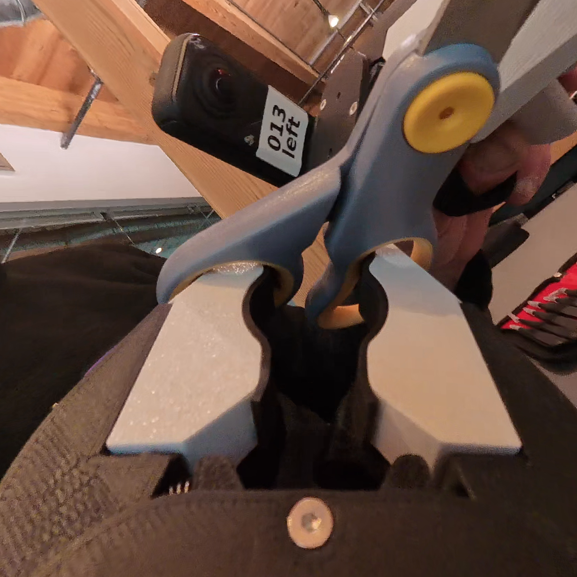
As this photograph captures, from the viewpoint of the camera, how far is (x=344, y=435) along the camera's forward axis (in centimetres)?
26.9

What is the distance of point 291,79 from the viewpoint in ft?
15.490

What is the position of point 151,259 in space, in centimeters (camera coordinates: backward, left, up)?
(-35.5, 12.4, 2.9)

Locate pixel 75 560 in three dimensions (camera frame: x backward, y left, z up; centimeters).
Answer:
(-5.1, 2.5, -3.3)

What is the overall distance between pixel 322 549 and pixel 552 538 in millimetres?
32

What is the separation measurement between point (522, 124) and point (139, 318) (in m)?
0.266

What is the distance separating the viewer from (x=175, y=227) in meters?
3.969

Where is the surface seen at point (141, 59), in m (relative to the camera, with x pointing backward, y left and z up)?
(-0.966, 0.376, 0.600)

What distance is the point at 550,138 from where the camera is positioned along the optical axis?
0.411 ft

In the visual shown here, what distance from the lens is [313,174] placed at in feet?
0.306

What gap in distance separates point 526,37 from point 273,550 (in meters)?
0.121

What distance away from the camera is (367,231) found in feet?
0.330

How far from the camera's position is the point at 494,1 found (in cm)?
6.3

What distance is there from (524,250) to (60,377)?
26.19 inches

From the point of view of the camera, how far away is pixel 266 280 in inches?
4.06

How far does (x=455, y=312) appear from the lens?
8.8cm
